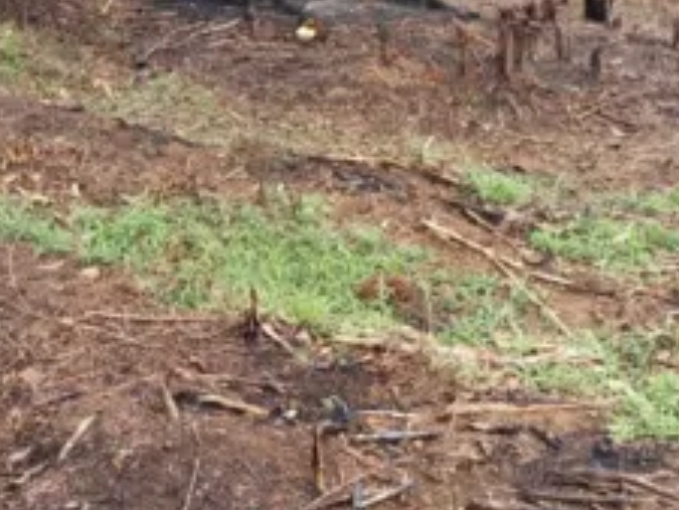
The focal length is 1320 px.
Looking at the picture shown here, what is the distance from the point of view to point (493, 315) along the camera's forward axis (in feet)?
17.4

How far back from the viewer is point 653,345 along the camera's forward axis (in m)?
5.16

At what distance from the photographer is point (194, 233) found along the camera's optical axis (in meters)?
5.63

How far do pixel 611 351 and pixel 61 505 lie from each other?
7.63ft

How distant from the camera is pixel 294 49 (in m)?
8.41

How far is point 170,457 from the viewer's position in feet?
12.7

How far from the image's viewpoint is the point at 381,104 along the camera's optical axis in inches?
305

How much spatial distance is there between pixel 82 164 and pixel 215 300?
5.45 ft

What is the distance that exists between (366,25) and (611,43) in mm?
2085

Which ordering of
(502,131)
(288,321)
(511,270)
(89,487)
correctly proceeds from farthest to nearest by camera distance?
(502,131)
(511,270)
(288,321)
(89,487)

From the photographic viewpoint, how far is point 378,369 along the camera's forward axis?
14.9 feet

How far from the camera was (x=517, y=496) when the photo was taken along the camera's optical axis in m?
3.85

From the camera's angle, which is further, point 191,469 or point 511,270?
point 511,270

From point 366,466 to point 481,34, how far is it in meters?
5.55

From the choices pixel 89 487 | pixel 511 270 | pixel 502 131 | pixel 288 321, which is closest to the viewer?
pixel 89 487

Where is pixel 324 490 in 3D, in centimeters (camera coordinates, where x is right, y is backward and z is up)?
(-4, -378, -68)

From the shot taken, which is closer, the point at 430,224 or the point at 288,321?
the point at 288,321

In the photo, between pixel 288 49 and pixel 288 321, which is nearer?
pixel 288 321

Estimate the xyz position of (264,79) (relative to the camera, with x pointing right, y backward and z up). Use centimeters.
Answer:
(-45, -803, 106)

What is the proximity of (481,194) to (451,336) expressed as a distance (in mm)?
1577

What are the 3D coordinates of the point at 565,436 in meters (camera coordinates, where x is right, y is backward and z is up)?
(0.74, -4.26, -0.59)

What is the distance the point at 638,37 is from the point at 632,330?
213 inches
